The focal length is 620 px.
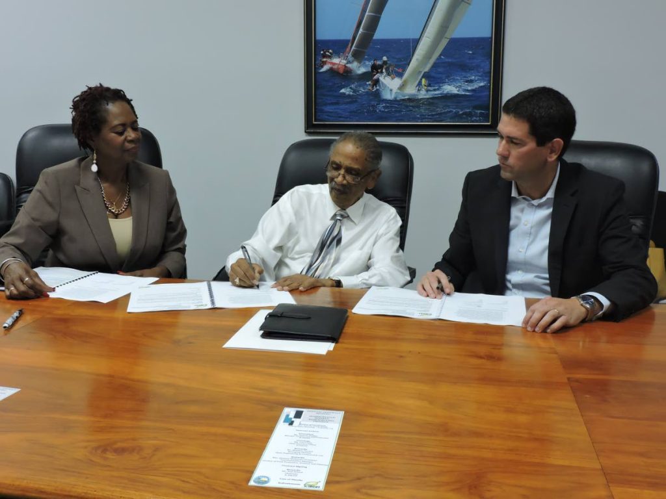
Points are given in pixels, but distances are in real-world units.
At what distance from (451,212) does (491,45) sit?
2.67ft

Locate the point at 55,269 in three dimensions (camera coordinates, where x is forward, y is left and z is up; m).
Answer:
(2.07, 0.93, -0.07)

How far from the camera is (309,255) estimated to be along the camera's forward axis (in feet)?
7.86

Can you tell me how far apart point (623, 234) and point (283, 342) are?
1087 millimetres

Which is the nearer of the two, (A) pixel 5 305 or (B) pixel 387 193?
(A) pixel 5 305

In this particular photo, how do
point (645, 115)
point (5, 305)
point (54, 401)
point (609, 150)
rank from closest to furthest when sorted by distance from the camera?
1. point (54, 401)
2. point (5, 305)
3. point (609, 150)
4. point (645, 115)

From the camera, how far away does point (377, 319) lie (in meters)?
1.56

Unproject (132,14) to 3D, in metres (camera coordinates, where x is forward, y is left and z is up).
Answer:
(3.18, 1.04, 1.21)

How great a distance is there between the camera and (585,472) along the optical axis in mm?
882

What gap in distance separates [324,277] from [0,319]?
1123mm

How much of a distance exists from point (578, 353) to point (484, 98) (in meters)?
1.86

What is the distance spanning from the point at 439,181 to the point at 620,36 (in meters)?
1.03

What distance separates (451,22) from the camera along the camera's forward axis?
9.48ft

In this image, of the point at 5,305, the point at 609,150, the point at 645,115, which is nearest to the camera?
the point at 5,305

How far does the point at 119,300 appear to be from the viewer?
1.72m

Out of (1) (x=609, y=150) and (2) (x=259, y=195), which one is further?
(2) (x=259, y=195)

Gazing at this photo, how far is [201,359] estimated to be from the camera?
4.27ft

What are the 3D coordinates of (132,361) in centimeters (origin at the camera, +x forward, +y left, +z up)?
(129, 42, -23)

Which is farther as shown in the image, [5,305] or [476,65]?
[476,65]

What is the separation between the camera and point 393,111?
3.03 metres

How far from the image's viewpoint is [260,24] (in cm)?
307

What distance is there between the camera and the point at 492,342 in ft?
4.58

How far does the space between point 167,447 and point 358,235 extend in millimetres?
1482
